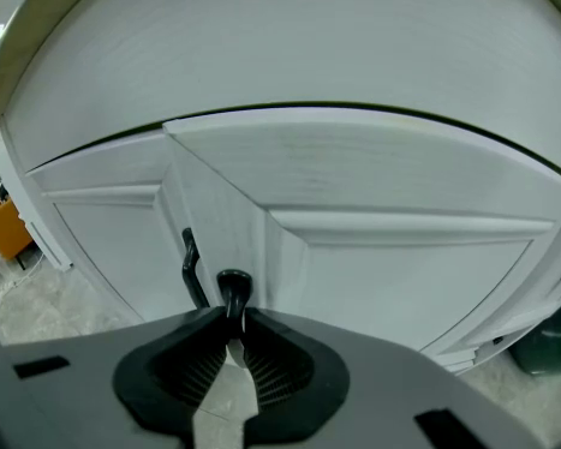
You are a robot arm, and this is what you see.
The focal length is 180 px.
depth of the spot at pixel column 365, row 165
Tell me briefly. I'd say 0.081 metres.
checking depth order, the spot at pixel column 244, row 77 or the spot at pixel column 216, row 311 nearer the camera? Tell me briefly. The spot at pixel column 244, row 77 is closest.
Is the spot at pixel column 136, row 161 less than 0.035 metres out from the lens? (Y/N) N.
Give me the depth of the spot at pixel column 75, row 249. Tell me briefly. It's 0.166 metres away.
Can you tell how far the spot at pixel column 173, row 121 is from the camera? Tell me briefly. It's about 0.067 metres away.
How far into the scene is the spot at pixel column 100, row 312, counting from the camera? Tell me briefly. About 0.519 metres from the camera.
dist the spot at pixel column 136, row 161 to the spot at pixel column 216, row 311? Tell me briefly. Around 0.102 metres, point to point.
How far is the spot at pixel column 100, row 312 from the spot at pixel column 244, row 77? Tell me briefly. 1.023 metres or so.
